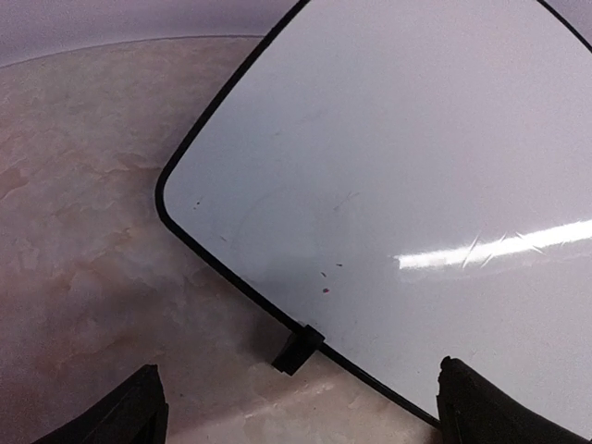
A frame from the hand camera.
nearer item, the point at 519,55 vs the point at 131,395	the point at 131,395
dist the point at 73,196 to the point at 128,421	0.201 m
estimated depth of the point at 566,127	0.154 m
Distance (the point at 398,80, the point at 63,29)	0.403 m
